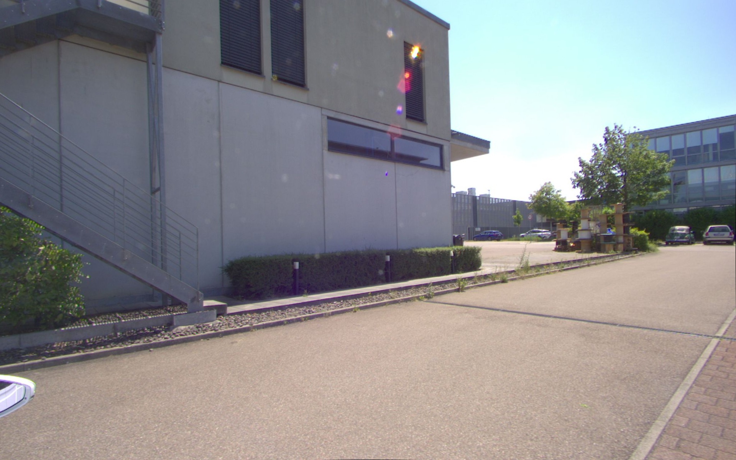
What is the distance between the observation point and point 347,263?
376 inches

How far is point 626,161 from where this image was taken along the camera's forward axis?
104 feet

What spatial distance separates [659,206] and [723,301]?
38919 millimetres

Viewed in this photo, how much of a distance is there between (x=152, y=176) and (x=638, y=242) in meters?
26.8

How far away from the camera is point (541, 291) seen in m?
9.53

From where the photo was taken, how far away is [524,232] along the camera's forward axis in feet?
204

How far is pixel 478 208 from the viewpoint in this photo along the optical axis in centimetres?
7948

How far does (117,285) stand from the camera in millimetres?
7367

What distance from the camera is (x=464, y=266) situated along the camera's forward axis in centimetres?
1300

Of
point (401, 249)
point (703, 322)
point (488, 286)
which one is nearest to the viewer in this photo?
point (703, 322)

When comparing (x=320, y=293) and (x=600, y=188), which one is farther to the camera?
(x=600, y=188)

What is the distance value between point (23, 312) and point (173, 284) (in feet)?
5.80

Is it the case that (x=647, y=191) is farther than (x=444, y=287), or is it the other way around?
(x=647, y=191)

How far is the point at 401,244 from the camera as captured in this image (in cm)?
1261

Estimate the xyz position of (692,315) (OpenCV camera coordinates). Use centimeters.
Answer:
(547, 127, 634)

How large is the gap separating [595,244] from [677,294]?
63.3ft

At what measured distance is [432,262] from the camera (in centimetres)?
1175

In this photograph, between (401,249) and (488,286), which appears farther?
(401,249)

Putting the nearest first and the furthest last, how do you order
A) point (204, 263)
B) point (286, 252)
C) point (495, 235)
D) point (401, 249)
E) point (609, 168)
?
1. point (204, 263)
2. point (286, 252)
3. point (401, 249)
4. point (609, 168)
5. point (495, 235)

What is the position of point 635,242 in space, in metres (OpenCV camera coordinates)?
(16.87, 0.30, 23.81)

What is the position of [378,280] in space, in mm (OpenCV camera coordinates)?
(274, 1126, 10288)

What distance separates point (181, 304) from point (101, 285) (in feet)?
6.02

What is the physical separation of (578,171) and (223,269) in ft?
123
